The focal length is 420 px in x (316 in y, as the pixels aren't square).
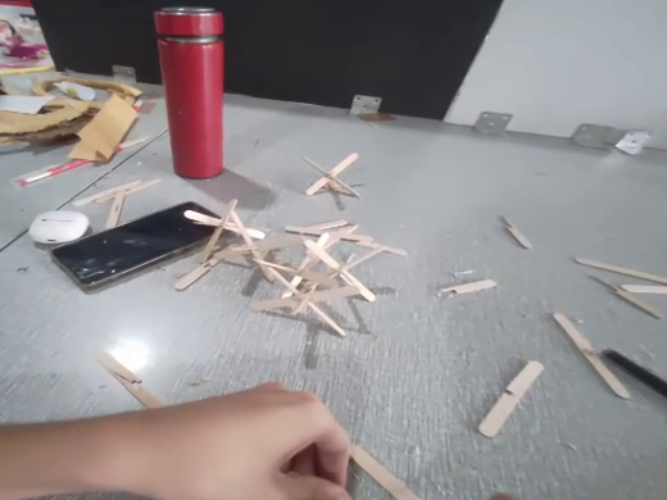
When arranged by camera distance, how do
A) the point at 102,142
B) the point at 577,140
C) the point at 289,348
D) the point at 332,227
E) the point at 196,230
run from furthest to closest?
the point at 577,140, the point at 102,142, the point at 332,227, the point at 196,230, the point at 289,348

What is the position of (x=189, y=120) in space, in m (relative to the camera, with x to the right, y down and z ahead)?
(-0.162, -0.192, 0.443)

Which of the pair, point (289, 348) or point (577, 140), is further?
point (577, 140)

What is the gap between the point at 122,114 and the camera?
0.58m

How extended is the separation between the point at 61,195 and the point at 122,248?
0.15 m

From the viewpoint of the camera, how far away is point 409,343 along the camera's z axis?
34.4 cm

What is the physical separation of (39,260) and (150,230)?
109mm

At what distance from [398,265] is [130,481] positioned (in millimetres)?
325

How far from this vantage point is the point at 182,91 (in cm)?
41.3

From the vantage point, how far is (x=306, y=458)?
236 millimetres

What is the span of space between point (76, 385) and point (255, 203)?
12.18 inches

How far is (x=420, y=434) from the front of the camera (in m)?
0.28

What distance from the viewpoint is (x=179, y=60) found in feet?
1.27

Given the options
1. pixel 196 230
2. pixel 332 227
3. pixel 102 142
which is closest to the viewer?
pixel 196 230

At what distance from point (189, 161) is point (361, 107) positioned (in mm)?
418

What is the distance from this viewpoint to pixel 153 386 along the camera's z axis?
0.27 meters

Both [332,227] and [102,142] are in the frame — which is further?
[102,142]

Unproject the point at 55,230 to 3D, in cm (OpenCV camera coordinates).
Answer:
(-26.6, -2.5, 35.6)

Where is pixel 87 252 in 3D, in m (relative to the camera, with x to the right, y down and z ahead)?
(-0.232, 0.003, 0.357)

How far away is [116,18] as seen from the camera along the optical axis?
683 mm

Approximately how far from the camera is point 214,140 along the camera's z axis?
48.1 centimetres

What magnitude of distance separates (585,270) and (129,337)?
1.448ft
